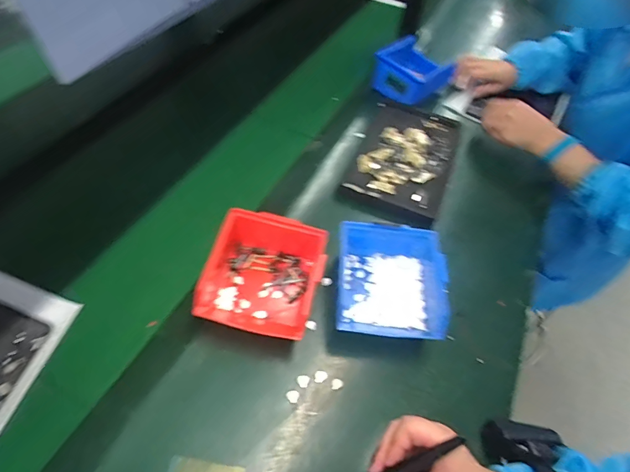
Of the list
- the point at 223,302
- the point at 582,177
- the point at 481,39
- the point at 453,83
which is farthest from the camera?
the point at 481,39

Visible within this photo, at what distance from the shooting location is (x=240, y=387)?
426mm

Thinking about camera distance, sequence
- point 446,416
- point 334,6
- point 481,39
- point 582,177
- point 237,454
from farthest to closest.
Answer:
point 481,39 → point 334,6 → point 582,177 → point 446,416 → point 237,454

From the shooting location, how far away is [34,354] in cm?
42.5

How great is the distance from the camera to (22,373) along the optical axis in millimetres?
413

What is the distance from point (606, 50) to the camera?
1.833 ft

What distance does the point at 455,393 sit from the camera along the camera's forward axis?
0.443 metres

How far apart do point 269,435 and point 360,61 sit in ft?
2.027

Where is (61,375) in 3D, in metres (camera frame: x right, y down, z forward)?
(-0.272, 0.150, 0.422)

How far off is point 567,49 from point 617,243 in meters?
0.406

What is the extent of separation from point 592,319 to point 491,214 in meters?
0.818

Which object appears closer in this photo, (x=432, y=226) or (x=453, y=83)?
(x=432, y=226)

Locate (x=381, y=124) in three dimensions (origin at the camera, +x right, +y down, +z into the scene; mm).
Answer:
(118, -198, 697)

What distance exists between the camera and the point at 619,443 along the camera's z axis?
1028 mm

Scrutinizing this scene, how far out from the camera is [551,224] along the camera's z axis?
0.630 meters

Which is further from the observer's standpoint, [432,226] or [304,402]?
[432,226]

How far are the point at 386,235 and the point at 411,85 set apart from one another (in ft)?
1.079

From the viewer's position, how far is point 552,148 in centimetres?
61.4

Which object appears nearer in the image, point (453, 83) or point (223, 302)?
point (223, 302)

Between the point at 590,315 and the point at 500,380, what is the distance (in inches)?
35.48

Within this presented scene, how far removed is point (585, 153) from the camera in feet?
1.820

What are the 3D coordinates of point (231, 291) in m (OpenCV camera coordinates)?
(-0.103, 0.069, 0.484)

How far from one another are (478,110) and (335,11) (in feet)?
1.783
